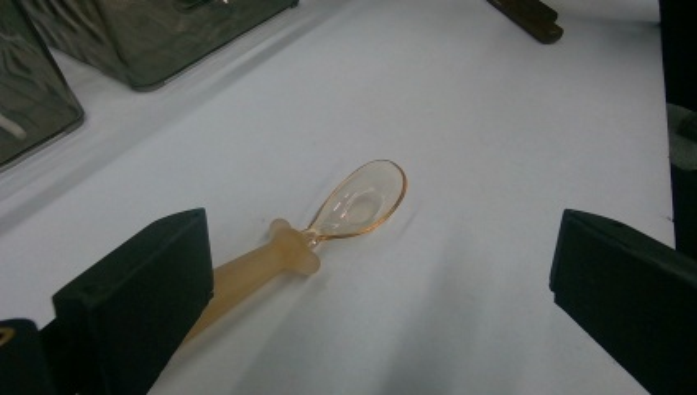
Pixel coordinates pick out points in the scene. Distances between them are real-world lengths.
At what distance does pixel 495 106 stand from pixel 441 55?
0.060 meters

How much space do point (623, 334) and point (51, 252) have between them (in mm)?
179

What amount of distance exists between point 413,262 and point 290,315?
2.13 inches

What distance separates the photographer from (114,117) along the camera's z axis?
18.3 cm

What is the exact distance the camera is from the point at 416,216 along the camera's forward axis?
0.163m

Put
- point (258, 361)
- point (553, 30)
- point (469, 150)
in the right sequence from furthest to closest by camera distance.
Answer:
point (553, 30) > point (469, 150) > point (258, 361)

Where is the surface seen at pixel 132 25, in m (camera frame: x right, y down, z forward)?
(-0.105, -0.083, 0.172)

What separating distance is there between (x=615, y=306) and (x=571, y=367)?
0.256 feet

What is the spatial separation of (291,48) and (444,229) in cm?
16.0

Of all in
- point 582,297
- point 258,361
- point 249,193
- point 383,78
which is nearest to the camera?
point 582,297

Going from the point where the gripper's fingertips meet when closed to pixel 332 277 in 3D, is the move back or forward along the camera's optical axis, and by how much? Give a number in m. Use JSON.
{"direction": "forward", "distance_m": 0.027}

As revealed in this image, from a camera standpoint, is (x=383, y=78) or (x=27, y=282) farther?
(x=383, y=78)

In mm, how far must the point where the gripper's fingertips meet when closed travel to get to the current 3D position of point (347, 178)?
63

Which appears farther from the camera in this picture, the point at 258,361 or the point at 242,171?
the point at 242,171

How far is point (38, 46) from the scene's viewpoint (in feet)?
0.487

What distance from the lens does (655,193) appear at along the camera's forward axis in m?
0.188

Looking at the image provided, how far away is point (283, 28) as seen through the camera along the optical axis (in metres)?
0.252

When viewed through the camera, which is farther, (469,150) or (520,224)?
(469,150)

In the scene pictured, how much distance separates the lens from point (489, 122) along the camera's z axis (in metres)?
0.211

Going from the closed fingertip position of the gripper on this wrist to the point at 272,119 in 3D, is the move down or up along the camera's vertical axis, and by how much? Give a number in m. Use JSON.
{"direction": "up", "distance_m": 0.050}

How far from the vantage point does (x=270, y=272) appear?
13.3cm

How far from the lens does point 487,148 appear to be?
19.6cm

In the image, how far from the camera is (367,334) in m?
0.129

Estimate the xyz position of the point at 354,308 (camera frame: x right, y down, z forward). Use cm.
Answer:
(0.2, 4.2, 13.4)

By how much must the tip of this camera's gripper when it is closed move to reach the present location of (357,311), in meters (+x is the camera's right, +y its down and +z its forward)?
(-0.006, 0.035, 0.020)

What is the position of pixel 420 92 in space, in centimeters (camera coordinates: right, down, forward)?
(4.4, -6.5, 22.2)

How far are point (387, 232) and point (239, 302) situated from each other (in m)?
0.067
